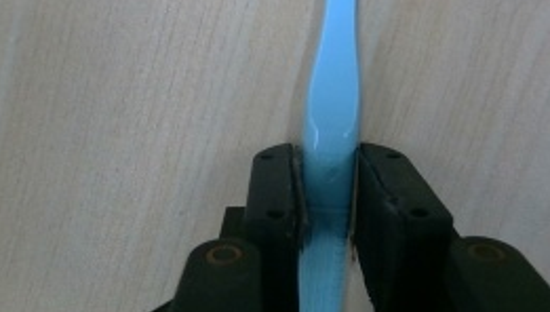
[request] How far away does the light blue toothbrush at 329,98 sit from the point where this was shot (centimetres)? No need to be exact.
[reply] 9
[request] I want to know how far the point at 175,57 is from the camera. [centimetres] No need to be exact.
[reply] 11
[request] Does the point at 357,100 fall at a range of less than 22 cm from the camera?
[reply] yes
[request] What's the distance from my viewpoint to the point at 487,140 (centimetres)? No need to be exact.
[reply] 11
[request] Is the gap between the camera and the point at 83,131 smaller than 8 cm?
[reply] no
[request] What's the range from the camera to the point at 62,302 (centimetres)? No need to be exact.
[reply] 12
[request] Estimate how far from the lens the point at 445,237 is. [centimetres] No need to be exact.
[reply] 7
